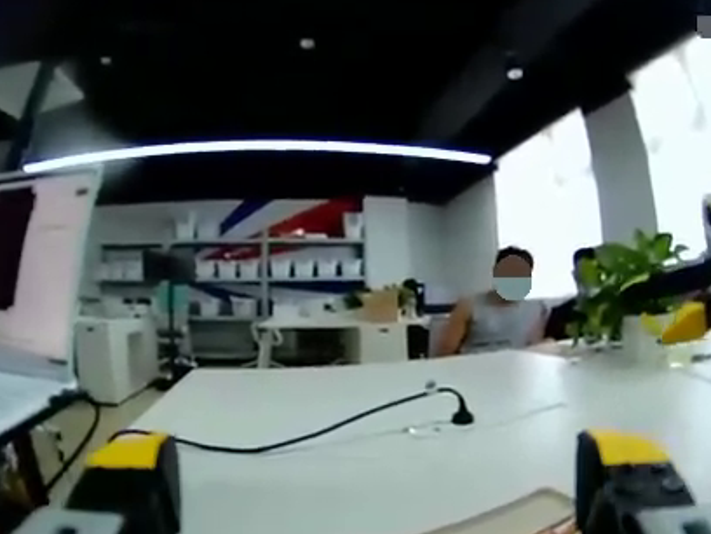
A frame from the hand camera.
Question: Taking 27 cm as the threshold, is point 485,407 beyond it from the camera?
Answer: yes

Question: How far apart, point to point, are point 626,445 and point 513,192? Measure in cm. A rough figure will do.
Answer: 438 cm

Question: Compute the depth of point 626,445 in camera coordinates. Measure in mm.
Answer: 71 mm

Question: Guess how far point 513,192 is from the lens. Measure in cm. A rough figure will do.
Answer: 397 cm

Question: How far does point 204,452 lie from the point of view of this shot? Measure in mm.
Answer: 413 mm

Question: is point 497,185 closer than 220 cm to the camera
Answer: no

